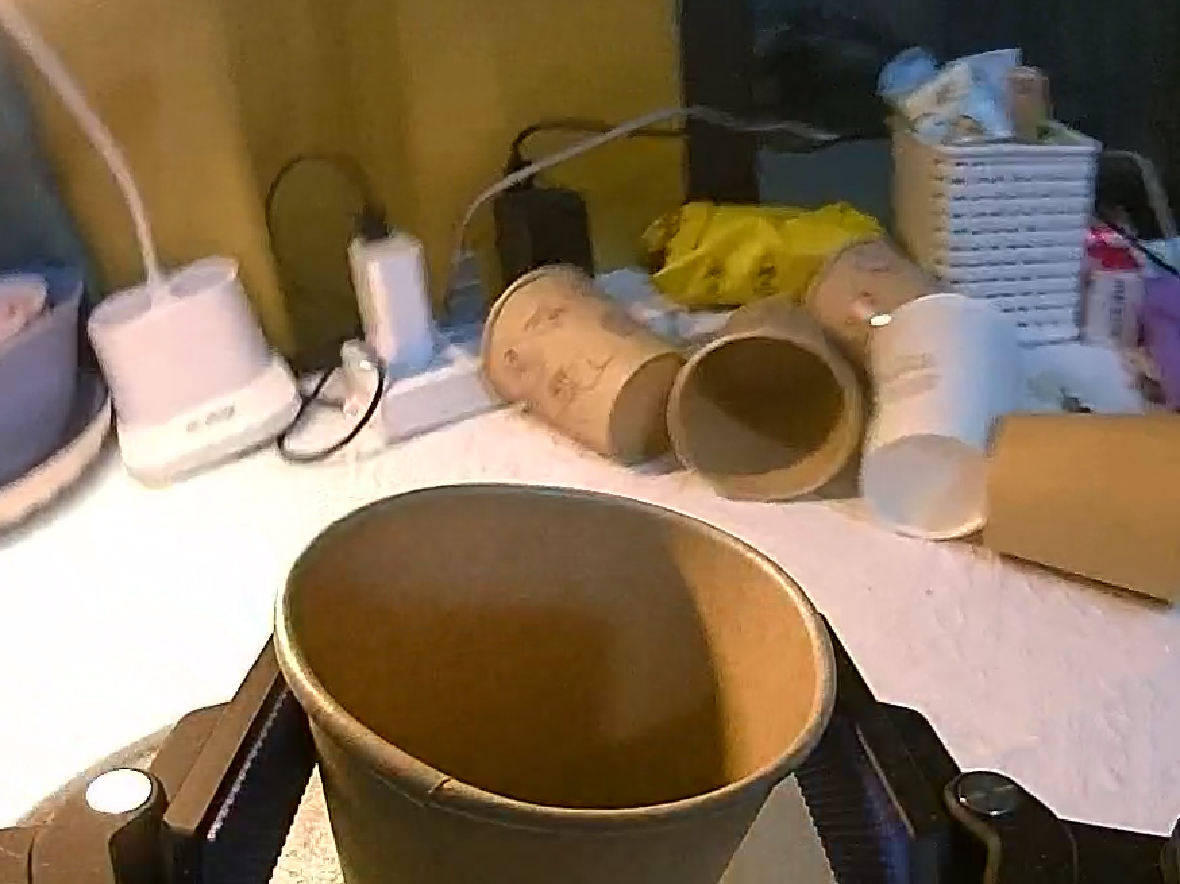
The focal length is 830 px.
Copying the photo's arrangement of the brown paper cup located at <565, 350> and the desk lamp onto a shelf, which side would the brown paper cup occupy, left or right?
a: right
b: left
a
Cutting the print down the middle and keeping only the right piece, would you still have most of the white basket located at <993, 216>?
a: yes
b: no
a
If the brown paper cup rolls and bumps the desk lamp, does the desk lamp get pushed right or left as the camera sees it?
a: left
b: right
a
